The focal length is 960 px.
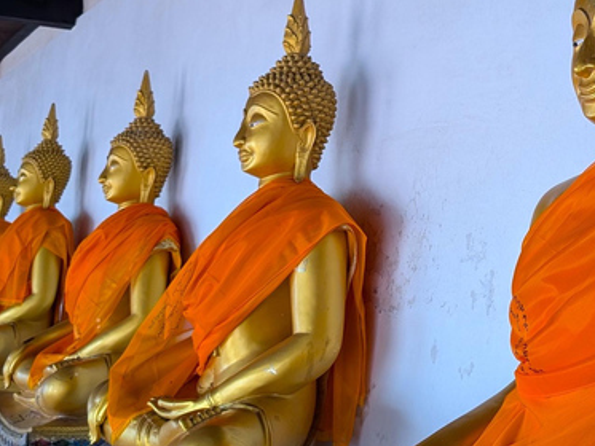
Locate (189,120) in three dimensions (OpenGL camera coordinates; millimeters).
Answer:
(-389, 373, -3490)

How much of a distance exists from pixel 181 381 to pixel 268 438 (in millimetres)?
590

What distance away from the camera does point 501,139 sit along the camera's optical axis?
6.32 ft

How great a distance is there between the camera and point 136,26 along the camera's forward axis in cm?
411

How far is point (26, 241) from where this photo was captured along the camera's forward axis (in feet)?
13.0

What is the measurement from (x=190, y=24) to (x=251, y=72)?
0.65 metres

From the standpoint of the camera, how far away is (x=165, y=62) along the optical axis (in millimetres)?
3747

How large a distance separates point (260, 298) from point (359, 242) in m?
0.26

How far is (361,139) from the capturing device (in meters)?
2.49

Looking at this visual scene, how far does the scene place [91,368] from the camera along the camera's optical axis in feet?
9.29

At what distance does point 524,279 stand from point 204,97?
2.19m

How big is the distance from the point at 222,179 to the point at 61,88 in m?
2.33

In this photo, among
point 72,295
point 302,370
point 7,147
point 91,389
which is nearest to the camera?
point 302,370

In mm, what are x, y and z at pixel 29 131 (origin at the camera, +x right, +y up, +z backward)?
(-1559, 541, -5737)

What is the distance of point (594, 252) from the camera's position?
1.21m

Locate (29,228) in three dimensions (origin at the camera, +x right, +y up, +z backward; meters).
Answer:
(-1.08, -0.02, -4.01)

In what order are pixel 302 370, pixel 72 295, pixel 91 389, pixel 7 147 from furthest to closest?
pixel 7 147 > pixel 72 295 > pixel 91 389 > pixel 302 370

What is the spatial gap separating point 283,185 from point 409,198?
32 cm

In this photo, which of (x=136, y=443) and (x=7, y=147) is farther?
(x=7, y=147)

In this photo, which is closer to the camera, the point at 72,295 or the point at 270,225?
the point at 270,225

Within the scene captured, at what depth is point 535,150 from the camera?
1829 millimetres

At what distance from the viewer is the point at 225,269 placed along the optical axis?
223 cm
